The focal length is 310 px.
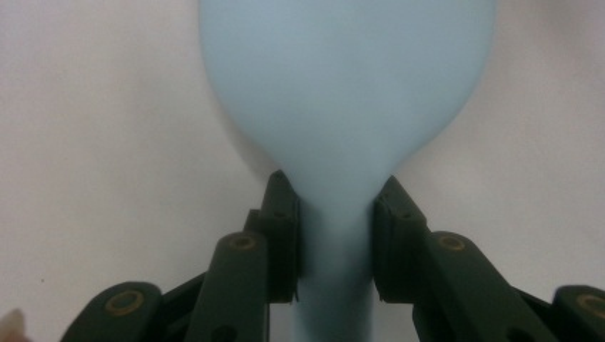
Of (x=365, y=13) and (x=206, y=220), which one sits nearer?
(x=365, y=13)

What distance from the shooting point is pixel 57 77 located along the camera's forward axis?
0.359ft

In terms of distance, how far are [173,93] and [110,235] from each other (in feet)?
0.188

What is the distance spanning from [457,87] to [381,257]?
4.9cm

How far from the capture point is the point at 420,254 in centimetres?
7.2

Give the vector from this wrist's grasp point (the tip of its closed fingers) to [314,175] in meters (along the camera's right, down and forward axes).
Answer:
(-0.005, -0.007, -0.029)

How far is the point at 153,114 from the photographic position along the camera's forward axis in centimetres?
11.0

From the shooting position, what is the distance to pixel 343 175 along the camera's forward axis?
8.3 centimetres

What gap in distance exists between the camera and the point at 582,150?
0.361 feet

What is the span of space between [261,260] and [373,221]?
36 mm

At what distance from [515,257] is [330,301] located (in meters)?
0.075

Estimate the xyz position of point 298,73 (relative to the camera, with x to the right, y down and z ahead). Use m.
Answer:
(-0.001, -0.024, 0.075)

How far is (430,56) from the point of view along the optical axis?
78 mm

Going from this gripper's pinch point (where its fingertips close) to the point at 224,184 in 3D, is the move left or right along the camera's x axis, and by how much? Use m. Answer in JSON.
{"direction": "left", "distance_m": 0.037}

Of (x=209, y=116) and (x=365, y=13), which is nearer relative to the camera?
(x=365, y=13)

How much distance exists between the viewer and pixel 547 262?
112mm

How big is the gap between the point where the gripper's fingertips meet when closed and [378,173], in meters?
0.031

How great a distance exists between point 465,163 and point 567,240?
0.154ft

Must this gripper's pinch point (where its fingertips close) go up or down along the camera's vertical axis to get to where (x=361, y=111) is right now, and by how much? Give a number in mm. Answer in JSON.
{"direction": "up", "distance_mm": 24}

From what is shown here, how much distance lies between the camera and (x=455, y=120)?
4.32 inches

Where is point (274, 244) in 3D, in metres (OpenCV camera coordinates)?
(-0.006, 0.017, 0.074)

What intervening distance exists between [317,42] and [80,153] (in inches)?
3.74

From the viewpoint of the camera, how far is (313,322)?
0.293ft

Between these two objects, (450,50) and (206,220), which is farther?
(206,220)

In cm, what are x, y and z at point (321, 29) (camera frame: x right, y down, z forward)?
(0.5, -3.4, 7.2)
